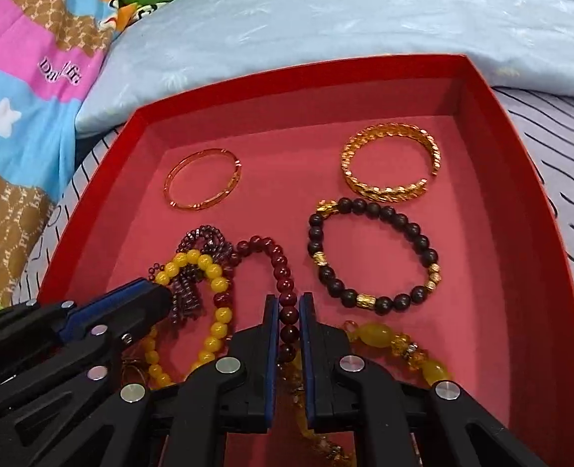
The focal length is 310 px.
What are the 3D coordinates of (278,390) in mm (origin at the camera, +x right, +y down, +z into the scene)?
(-4, 68, 122)

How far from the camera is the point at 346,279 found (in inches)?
5.61

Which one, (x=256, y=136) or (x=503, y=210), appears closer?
(x=503, y=210)

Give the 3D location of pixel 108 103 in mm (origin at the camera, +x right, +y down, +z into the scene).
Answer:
(-197, -141, 276)

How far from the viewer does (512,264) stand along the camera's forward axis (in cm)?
10.9

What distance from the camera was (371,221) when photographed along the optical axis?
0.508 ft

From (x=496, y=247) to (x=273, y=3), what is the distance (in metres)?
0.37

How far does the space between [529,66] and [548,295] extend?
18.4 cm

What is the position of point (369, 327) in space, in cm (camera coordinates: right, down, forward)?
(3.4, 3.9, 12.2)

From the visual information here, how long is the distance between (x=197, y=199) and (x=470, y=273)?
16.8 centimetres

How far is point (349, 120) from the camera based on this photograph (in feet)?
0.65

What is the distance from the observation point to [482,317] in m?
0.11

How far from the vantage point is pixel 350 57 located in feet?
0.63

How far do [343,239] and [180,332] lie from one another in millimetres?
98

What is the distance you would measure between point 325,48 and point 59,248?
230 mm

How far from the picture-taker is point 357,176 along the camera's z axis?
0.566 ft

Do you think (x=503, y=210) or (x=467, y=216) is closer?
(x=503, y=210)

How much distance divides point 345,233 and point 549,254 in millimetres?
98

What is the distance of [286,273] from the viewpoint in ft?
0.47

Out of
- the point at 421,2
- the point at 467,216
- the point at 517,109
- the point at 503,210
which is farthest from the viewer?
the point at 421,2

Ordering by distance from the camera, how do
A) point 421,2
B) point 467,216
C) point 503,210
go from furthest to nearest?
point 421,2 → point 467,216 → point 503,210

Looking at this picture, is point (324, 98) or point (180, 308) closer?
point (180, 308)

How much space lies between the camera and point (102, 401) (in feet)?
0.23
